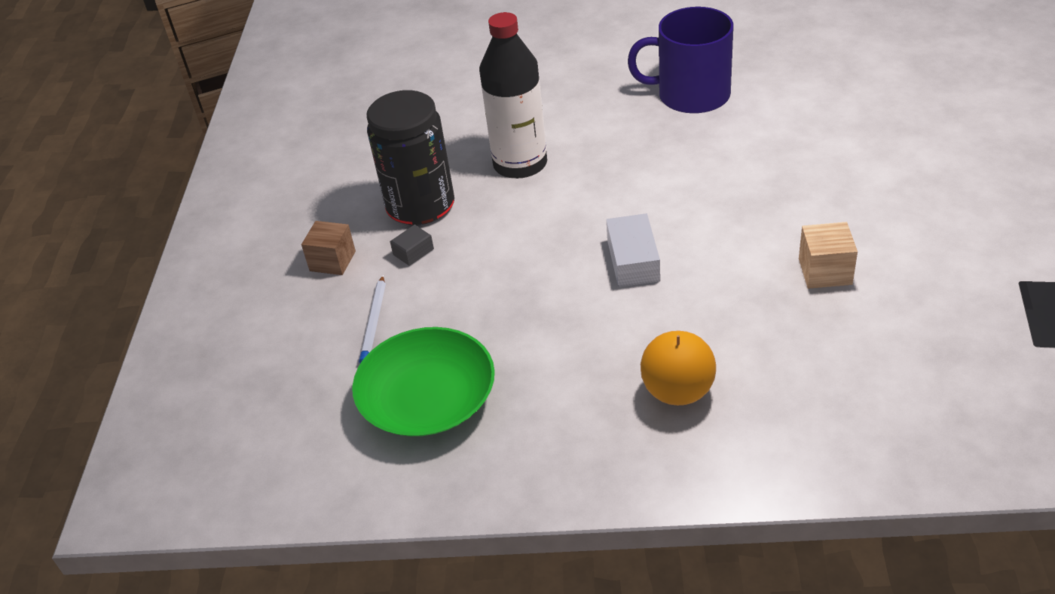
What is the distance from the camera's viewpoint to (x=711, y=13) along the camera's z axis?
1.30m

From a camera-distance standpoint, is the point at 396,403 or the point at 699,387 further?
the point at 396,403

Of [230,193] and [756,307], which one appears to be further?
[230,193]

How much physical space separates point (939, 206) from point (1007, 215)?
6.7 centimetres

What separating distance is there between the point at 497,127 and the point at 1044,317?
1.906 feet

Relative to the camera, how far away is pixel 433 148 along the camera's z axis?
1.14m

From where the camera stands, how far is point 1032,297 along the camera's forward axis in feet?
3.43

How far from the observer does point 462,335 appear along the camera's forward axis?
1.04 m

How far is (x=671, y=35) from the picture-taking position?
1.31 meters

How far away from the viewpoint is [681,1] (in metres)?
1.49

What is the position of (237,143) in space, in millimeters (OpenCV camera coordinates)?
(-354, -187, 1349)

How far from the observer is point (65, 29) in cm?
348.7

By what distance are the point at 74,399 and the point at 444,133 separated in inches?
54.56

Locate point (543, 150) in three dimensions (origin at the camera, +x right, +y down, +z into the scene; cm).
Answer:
(1.8, -16.5, 124.4)

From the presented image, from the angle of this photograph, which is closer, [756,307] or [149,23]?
[756,307]

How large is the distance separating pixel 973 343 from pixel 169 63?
279.8cm

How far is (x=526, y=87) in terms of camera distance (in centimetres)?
117.0
